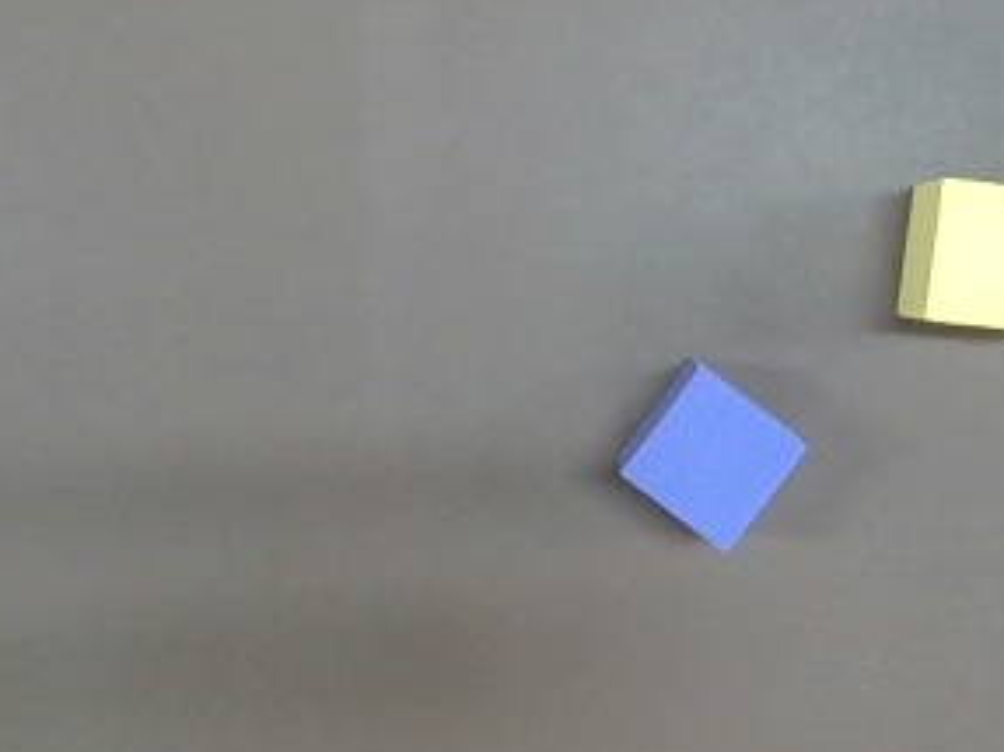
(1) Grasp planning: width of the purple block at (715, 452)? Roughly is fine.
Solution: 64 mm
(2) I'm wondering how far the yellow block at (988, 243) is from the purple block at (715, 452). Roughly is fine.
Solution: 147 mm
